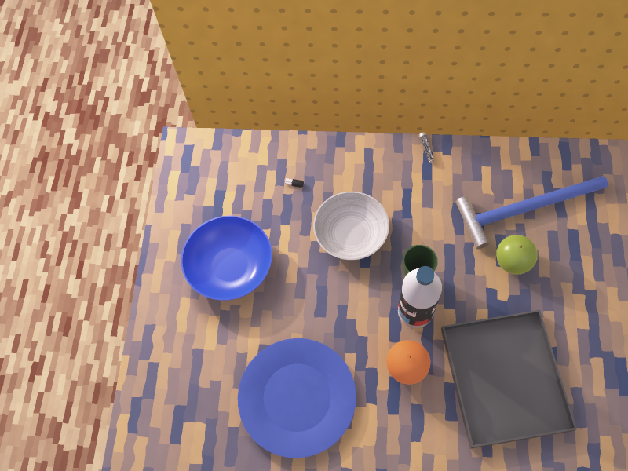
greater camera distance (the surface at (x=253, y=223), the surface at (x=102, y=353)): The surface at (x=102, y=353).
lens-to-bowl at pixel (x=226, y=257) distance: 4.6ft.
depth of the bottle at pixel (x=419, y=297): 4.0ft.
